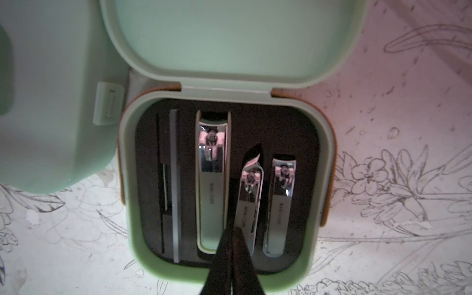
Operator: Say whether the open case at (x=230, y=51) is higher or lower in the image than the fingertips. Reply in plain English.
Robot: The open case at (x=230, y=51) is higher in the image.
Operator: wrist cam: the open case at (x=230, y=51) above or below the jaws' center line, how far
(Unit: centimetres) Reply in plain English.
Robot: Offset is 8.9 cm up.
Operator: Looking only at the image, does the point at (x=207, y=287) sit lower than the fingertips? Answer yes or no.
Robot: Yes.
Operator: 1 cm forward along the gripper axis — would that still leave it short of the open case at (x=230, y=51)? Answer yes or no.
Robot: Yes.
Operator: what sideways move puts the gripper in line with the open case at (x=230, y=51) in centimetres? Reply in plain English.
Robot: Just about 0.2 cm to the left.
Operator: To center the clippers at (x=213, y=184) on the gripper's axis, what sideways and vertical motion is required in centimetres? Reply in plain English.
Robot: Needs 1.1 cm to the left and 3.0 cm up to point at the clippers at (x=213, y=184).
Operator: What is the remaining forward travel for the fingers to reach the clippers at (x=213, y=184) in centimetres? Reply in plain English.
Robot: 0.8 cm.
